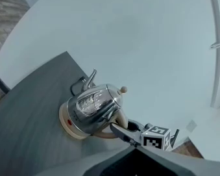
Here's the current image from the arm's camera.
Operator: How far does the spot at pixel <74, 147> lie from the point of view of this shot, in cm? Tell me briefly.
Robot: It's 28.5 cm away.
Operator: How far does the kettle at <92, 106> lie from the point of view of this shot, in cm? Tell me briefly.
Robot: It's 31.2 cm away.
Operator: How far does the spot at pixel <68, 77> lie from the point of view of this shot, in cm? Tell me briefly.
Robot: It's 51.0 cm away.
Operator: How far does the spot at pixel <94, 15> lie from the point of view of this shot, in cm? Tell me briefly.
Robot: It's 58.1 cm away.
